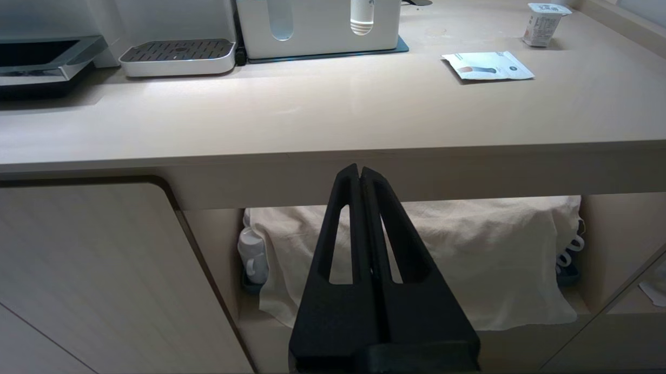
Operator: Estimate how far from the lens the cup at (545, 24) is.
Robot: 638 mm.
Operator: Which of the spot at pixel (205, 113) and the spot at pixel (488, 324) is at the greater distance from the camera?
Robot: The spot at pixel (488, 324).
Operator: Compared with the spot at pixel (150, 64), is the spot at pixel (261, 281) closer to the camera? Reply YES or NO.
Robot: NO.
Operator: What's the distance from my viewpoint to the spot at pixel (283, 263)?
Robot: 768 mm.
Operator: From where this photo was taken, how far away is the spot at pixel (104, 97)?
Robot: 555 mm.
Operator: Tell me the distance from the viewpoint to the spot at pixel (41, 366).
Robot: 870 mm.
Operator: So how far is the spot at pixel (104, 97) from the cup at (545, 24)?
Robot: 772 mm.
